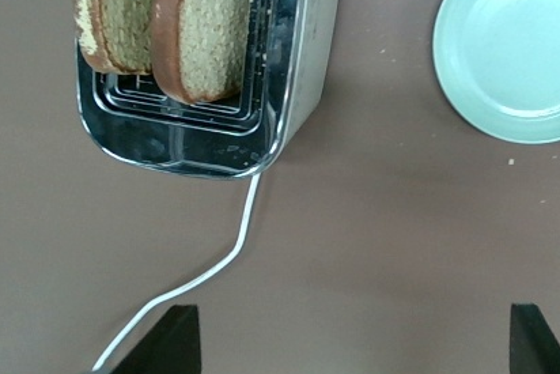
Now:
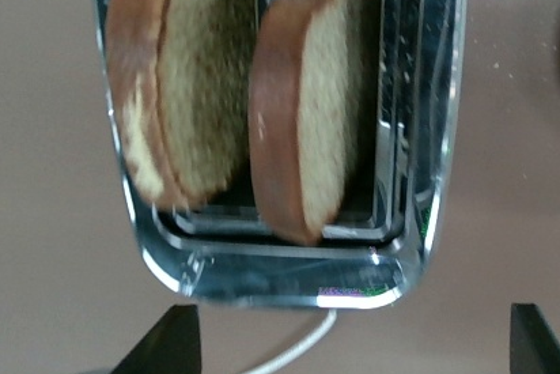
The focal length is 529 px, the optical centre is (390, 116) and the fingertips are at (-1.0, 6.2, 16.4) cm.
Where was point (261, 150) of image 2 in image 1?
[156, 24]
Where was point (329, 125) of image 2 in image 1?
[210, 31]
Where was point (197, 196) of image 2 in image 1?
[119, 64]
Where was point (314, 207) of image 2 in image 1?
[191, 77]
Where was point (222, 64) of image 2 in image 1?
out of view
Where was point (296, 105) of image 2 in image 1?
[181, 1]
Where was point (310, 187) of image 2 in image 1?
[188, 60]
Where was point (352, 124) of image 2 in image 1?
[238, 47]
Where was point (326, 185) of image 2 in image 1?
[204, 70]
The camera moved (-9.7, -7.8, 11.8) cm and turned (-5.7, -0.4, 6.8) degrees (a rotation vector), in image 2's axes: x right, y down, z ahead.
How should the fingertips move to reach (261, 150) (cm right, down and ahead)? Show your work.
Match in image 1: (156, 24)
Lens distortion: small
Without the rotation = (156, 24) rotated by (5.7, 0.4, -6.8) degrees = (143, -2)
Shift in y = -2 - 150 = -152 px
Pixels from centre = -2 - 116 = -118 px
Depth = (focal length * move down - pixels from centre * move ahead) / shift = (529 * (-7.8) - (-118) * 11.8) / (-152) = (-4126.2 - (-1392.4)) / (-152) = -2733.8 / (-152) = 18.0 cm
Right of the camera = (x - centre x) * depth / focal length = (261 - 390) * 18.0 / 529 = -4.4 cm
Down from the camera = (y - centre y) * depth / focal length = (150 - 116) * 18.0 / 529 = 1.2 cm
Offset = (right, down, depth) - fingertips = (-4.4, 1.2, 18.0) - (-1.0, 6.2, 16.4) = (-3.4, -5.0, 1.6) cm
Between the fingers? no
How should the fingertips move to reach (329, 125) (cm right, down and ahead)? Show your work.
Match in image 1: (210, 31)
Lens distortion: small
Without the rotation = (210, 31) rotated by (5.7, 0.4, -6.8) degrees = (199, -1)
Shift in x = 199 - 329 = -130 px
Pixels from centre = 199 - 390 = -191 px
Depth = (focal length * move right - pixels from centre * move ahead) / shift = (529 * (-9.7) - (-191) * 11.8) / (-130) = (-5131.3 - (-2253.8)) / (-130) = -2877.5 / (-130) = 22.1 cm
Right of the camera = (x - centre x) * depth / focal length = (329 - 390) * 22.1 / 529 = -2.5 cm
Down from the camera = (y - centre y) * depth / focal length = (125 - 116) * 22.1 / 529 = 0.4 cm
Offset = (right, down, depth) - fingertips = (-2.5, 0.4, 22.1) - (-1.0, 6.2, 16.4) = (-1.5, -5.8, 5.7) cm
Between the fingers? no
